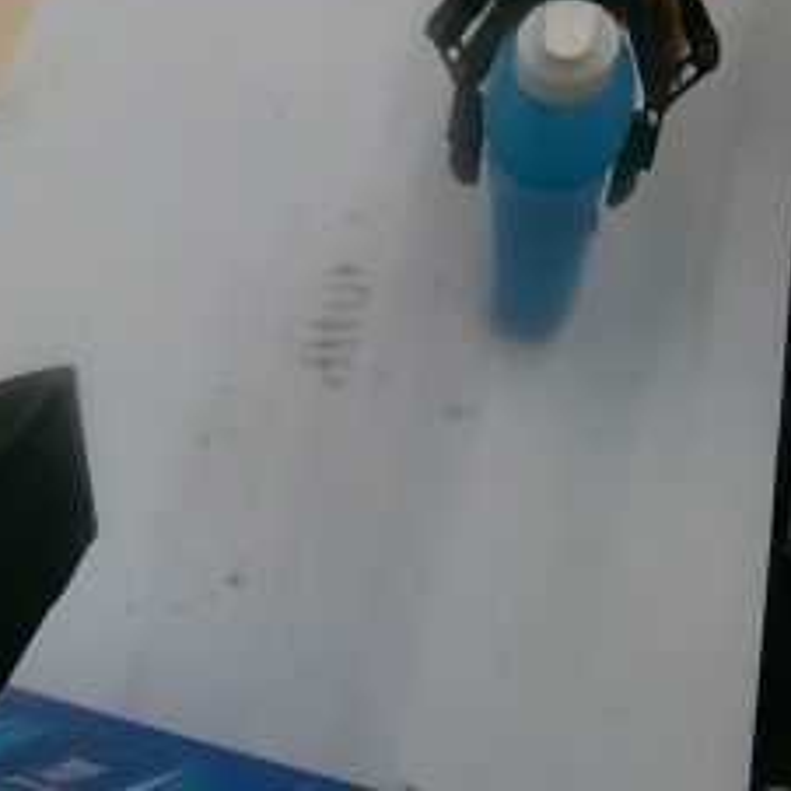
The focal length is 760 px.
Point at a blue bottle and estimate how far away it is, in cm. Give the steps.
Pixel: (561, 78)
Edge pixels: (491, 169), (607, 169)
Size in the image = 607 - 491 = 116 px
Physical size ≈ 4.0 cm
Distance from the camera = focal length * physical size / size in the image = 760 * 4.0 / 116 = 26.2 cm
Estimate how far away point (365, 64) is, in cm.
47.7
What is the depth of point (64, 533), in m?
0.089
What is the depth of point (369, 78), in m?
0.474
